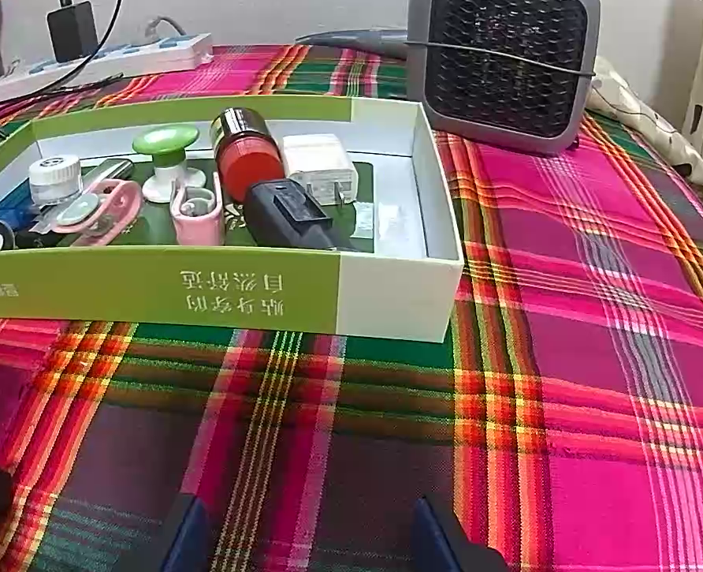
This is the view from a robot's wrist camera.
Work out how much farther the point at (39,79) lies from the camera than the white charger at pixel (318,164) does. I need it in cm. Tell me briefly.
Roughly 20.3 cm farther from the camera.
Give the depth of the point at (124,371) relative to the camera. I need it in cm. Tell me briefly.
14.8 cm from the camera.
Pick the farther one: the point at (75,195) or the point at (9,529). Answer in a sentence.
I think the point at (75,195).
